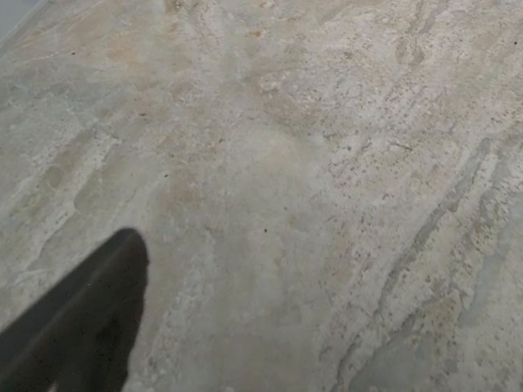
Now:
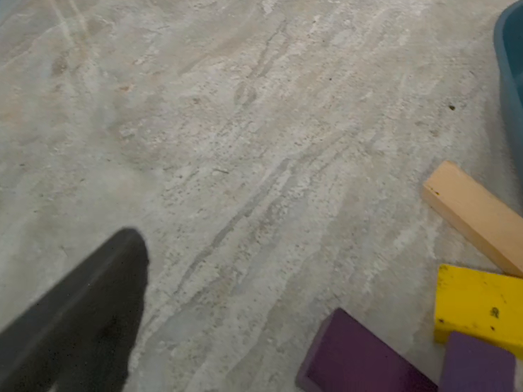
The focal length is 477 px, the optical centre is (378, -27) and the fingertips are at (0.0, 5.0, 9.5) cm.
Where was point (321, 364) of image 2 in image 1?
out of view
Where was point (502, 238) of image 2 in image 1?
out of view
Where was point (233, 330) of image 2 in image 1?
[476, 382]
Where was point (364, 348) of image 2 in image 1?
out of view
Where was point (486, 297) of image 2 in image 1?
out of view
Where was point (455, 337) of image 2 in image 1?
out of view
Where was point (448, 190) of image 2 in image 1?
out of view
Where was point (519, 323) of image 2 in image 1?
out of view
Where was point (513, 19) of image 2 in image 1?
out of view
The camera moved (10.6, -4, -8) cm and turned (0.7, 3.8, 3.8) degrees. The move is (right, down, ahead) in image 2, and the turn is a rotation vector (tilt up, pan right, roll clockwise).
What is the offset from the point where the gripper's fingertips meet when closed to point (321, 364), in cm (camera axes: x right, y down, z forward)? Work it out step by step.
Match in image 1: out of view, so can't triangulate
Depth ~ 21.3 cm
Right of the camera ~ -2.5 cm
Down from the camera ~ 16.3 cm
From the fingertips = (right, down, depth) - fingertips = (-2.5, 16.3, 21.3) - (0.0, 5.0, 9.5) = (-2.5, 11.3, 11.8) cm
Between the fingers? no
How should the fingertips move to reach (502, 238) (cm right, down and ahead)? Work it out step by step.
Match in image 1: out of view, so can't triangulate
Depth ~ 26.1 cm
Right of the camera ~ 6.8 cm
Down from the camera ~ 13.5 cm
From the fingertips = (right, down, depth) - fingertips = (6.8, 13.5, 26.1) - (0.0, 5.0, 9.5) = (6.8, 8.5, 16.6) cm
Between the fingers? no
